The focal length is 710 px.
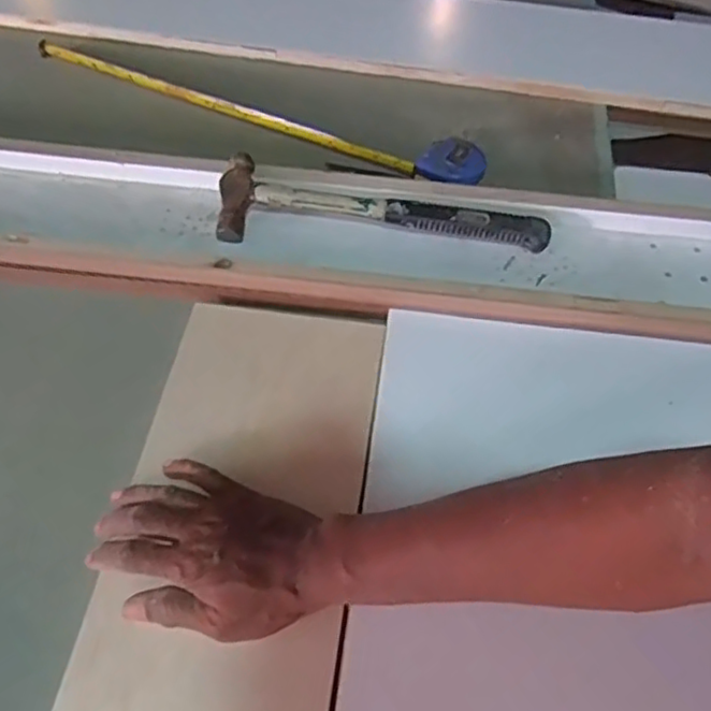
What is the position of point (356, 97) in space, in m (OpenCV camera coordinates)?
(0.001, -0.310, 0.850)

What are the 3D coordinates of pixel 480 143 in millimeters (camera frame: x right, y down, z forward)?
(141, -239, 799)

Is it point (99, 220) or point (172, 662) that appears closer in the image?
point (172, 662)

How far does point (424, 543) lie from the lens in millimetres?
415

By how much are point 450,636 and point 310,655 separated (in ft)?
0.325

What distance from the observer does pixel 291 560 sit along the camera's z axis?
1.503 ft

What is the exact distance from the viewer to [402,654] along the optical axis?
479 mm

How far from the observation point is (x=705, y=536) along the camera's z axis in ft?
1.063

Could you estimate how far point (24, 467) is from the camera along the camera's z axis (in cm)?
56.0

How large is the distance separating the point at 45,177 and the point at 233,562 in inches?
18.93

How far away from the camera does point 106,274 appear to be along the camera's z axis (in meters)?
0.649

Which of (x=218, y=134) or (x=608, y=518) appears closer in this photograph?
(x=608, y=518)

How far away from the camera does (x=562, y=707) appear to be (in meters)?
0.477

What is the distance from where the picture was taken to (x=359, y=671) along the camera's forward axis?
1.531 ft

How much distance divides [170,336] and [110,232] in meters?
0.143

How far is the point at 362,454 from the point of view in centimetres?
55.5

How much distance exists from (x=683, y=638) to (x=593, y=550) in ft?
0.621

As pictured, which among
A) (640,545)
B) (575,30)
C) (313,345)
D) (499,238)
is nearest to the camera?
(640,545)

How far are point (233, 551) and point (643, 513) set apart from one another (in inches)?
10.05

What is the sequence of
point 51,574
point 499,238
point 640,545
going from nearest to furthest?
1. point 640,545
2. point 51,574
3. point 499,238

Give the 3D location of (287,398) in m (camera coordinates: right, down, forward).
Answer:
(-0.056, 0.036, 0.578)

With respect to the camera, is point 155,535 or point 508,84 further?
point 508,84

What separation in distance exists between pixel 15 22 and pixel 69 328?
0.545 metres
